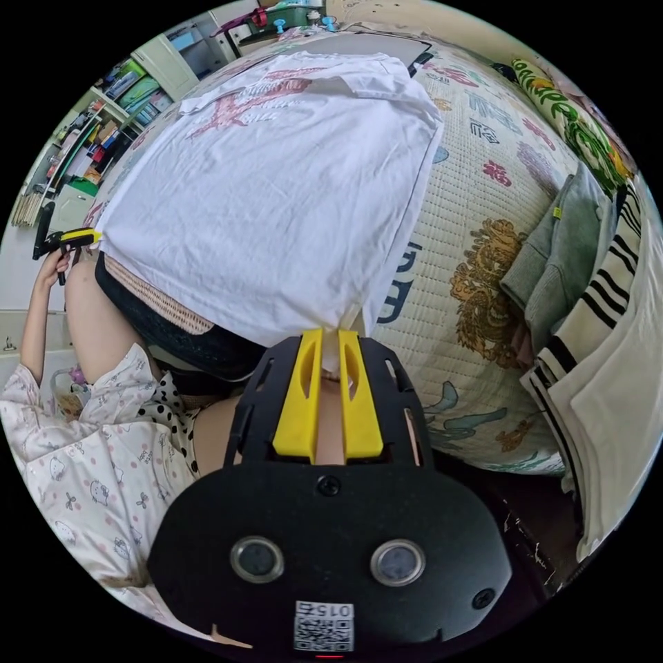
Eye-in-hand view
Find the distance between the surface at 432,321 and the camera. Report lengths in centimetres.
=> 23.1 centimeters
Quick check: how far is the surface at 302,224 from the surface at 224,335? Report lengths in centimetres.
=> 19.3 centimeters
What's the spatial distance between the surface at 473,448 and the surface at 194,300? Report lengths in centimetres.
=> 55.2 centimeters
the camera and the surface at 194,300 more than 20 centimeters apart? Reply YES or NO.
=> YES
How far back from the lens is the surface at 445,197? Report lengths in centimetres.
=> 21.7 centimeters
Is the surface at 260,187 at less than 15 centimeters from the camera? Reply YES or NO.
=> NO
